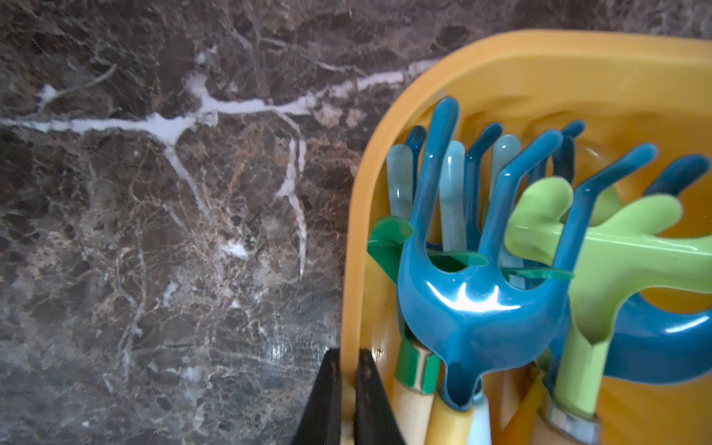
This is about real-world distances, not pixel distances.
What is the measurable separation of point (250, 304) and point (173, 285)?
43 mm

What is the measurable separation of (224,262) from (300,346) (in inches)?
2.52

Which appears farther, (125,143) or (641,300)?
(125,143)

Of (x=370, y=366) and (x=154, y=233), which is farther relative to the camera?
(x=154, y=233)

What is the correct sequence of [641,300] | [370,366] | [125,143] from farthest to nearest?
1. [125,143]
2. [641,300]
3. [370,366]

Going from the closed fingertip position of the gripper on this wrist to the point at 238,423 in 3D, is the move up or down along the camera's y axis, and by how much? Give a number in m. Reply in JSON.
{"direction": "down", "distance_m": 0.069}

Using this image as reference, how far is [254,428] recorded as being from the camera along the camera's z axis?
15.8 centimetres

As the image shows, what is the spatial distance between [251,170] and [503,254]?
0.13 metres

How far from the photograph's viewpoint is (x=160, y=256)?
13.7 centimetres

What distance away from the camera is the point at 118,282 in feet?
0.45

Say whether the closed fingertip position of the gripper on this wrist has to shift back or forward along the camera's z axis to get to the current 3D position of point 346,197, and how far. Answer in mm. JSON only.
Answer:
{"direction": "forward", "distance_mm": 39}

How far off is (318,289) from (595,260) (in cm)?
12.6

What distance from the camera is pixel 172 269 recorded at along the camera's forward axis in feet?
0.45

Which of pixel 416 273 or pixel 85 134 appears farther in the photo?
pixel 85 134

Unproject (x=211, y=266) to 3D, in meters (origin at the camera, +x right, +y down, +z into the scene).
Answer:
(-0.077, 0.024, 0.139)

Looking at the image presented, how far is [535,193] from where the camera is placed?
9.8 centimetres

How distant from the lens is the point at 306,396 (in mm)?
155

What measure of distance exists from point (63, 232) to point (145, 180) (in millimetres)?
53

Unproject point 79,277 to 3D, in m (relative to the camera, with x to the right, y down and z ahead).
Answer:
(-0.149, 0.029, 0.137)

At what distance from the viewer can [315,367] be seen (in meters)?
0.15

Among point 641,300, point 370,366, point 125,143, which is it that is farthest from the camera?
point 125,143

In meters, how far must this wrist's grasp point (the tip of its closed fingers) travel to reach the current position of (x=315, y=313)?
0.05

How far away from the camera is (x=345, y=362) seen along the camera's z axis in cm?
8.0

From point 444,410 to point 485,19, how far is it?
0.17 m

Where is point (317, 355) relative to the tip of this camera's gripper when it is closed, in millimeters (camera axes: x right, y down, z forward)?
(-20, 25, 55)

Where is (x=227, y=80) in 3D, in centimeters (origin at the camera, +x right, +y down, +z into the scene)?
(-6.0, -6.4, 12.2)

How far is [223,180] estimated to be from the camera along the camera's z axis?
0.428ft
